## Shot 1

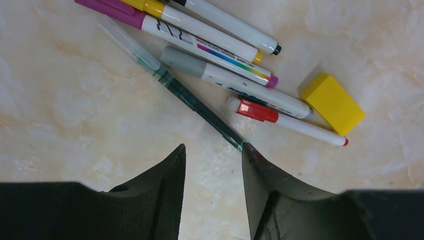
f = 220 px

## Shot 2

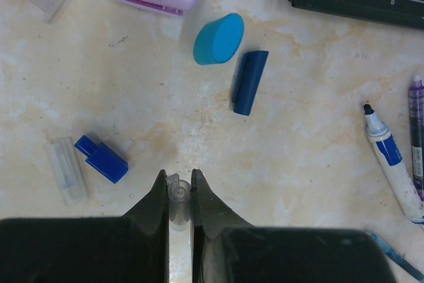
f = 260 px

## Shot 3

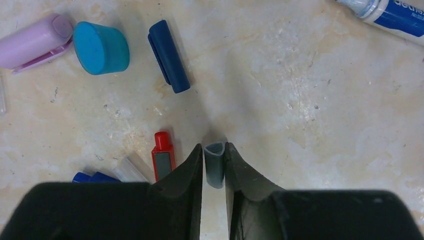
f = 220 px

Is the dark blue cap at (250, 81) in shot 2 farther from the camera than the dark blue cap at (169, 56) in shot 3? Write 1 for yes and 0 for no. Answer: 1
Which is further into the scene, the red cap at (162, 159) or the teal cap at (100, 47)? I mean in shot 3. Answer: the red cap
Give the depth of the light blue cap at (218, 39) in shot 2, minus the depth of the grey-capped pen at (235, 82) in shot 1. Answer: -2.5 cm
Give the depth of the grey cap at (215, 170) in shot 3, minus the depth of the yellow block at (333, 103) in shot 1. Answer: -3.5 cm
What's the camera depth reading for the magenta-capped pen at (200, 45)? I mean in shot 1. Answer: roughly 14.3 cm
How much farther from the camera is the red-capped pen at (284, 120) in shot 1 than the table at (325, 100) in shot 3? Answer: 2.5 cm
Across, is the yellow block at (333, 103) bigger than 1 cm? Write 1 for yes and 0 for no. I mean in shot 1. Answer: 1
